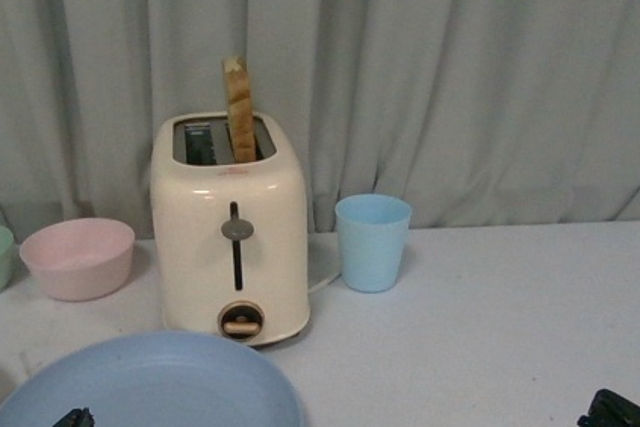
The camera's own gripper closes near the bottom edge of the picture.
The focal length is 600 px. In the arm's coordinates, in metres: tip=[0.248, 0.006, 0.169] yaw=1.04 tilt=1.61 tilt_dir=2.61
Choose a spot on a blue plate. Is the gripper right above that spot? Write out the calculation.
Blue plate: pixel (198, 421)
Where the gripper would land: below the picture
Error right in the picture ≈ -0.068 m
Error up in the picture ≈ 0.285 m
Picture right, in the arm's axes = (cos(yaw), sin(yaw)) = (cos(1.04), sin(1.04)) = (0.506, 0.862)
Picture up, in the arm's axes = (-sin(yaw), cos(yaw)) = (-0.862, 0.506)
Move = error right · picture right + error up · picture up = -0.068 · (0.506, 0.862) + 0.285 · (-0.862, 0.506) = (-0.280, 0.086) m
Goal = tip + move = (0.248, 0.006) + (-0.280, 0.086) = (-0.032, 0.092) m
Length of the move = √((-0.280)² + 0.086²) = 0.293 m
Lined up (within 0.02 m)? 0.293 ≥ 0.02, so no
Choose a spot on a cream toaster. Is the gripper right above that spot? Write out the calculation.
Cream toaster: pixel (229, 217)
Where the gripper would land: below the picture
Error right in the picture ≈ -0.041 m
Error up in the picture ≈ 0.361 m
Picture right, in the arm's axes = (cos(yaw), sin(yaw)) = (cos(1.04), sin(1.04)) = (0.506, 0.862)
Picture up, in the arm's axes = (-sin(yaw), cos(yaw)) = (-0.862, 0.506)
Move = error right · picture right + error up · picture up = -0.041 · (0.506, 0.862) + 0.361 · (-0.862, 0.506) = (-0.332, 0.147) m
Goal = tip + move = (0.248, 0.006) + (-0.332, 0.147) = (-0.084, 0.153) m
Length of the move = √((-0.332)² + 0.147²) = 0.363 m
Lined up (within 0.02 m)? 0.363 ≥ 0.02, so no
